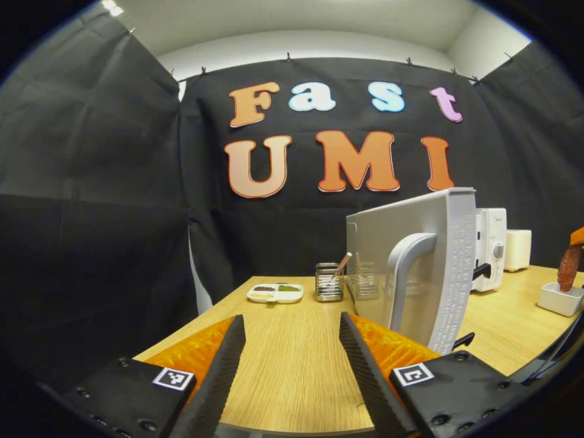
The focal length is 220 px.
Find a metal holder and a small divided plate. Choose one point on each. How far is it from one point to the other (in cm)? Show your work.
Metal holder: pixel (329, 279), depth ≈ 59.3 cm
Small divided plate: pixel (265, 296), depth ≈ 58.2 cm
Offset in the image plane ≈ 18.8 cm
Depth offset = 59.3 - 58.2 = 1.1 cm
Distance = √(offset in the image plane² + depth offset²) = √(18.8² + 1.1²) = 18.8 cm
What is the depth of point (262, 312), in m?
0.488
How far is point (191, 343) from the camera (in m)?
0.108
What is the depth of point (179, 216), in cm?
95.1
